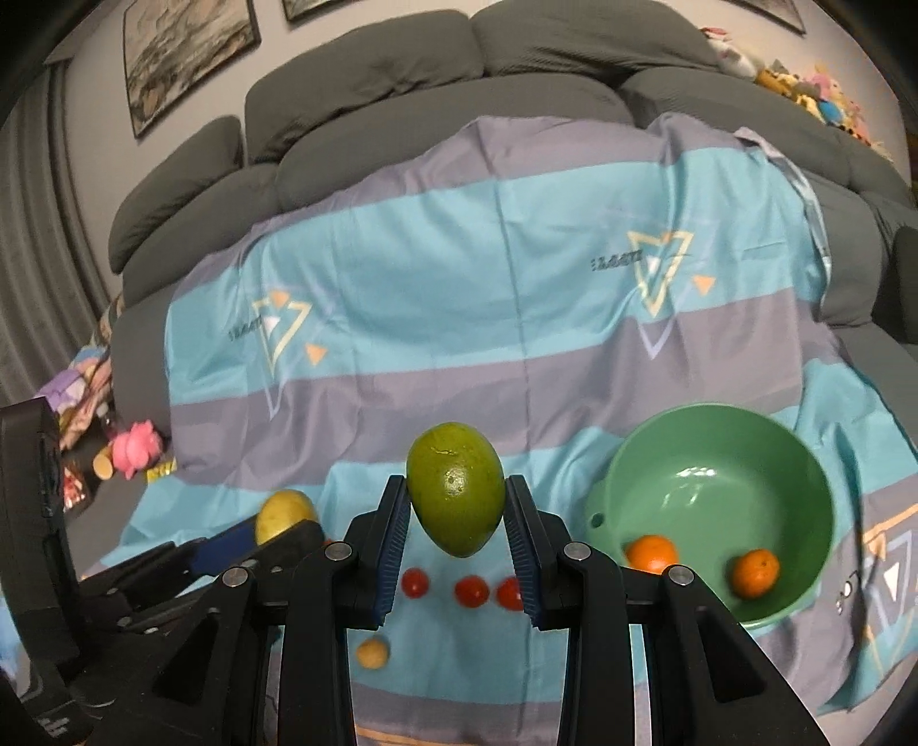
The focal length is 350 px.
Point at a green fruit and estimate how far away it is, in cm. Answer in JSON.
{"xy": [454, 472], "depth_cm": 10.3}
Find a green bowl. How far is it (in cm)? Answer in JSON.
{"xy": [718, 480], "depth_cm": 27.4}
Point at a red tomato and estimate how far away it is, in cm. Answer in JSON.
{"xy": [473, 591], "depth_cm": 25.5}
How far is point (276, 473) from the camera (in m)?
0.47
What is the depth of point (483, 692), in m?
0.19
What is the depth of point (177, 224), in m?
0.59
